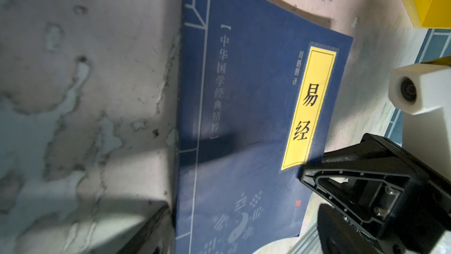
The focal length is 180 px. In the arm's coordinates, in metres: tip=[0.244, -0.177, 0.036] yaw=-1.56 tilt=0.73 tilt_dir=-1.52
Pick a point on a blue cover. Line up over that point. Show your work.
Blue cover: at (241, 205)
Going straight down, the gripper lands at: (224, 193)
Error right in the picture ≈ 0.011 m
Error up in the picture ≈ -0.016 m
Picture right, in the arm's axes = (cos(yaw), sin(yaw)) = (cos(-1.56), sin(-1.56)) = (0.011, -1.000)
Picture up, in the arm's axes = (-sin(yaw), cos(yaw)) = (1.000, 0.011)
Move = error right * picture right + error up * picture up = 0.011 * (0.011, -1.000) + (-0.016) * (1.000, 0.011) = (-0.016, -0.011) m
New position = tip + move = (0.244, -0.177) + (-0.016, -0.011) = (0.228, -0.188) m
Length of the move = sqrt((-0.016)^2 + (-0.011)^2) = 0.019 m
Already lined up (within 0.02 m)? 0.019 < 0.02, so yes
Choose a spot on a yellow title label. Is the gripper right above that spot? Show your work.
Yellow title label: at (317, 72)
Going straight down, the gripper lands at: (224, 193)
Error right in the picture ≈ 0.074 m
Error up in the picture ≈ 0.057 m
Picture right, in the arm's axes = (cos(yaw), sin(yaw)) = (cos(-1.56), sin(-1.56)) = (0.011, -1.000)
Picture up, in the arm's axes = (-sin(yaw), cos(yaw)) = (1.000, 0.011)
Move = error right * picture right + error up * picture up = 0.074 * (0.011, -1.000) + 0.057 * (1.000, 0.011) = (0.058, -0.073) m
New position = tip + move = (0.244, -0.177) + (0.058, -0.073) = (0.302, -0.250) m
Length of the move = sqrt(0.058^2 + (-0.073)^2) = 0.093 m
Lined up (within 0.02 m)? 0.093 >= 0.02, so no
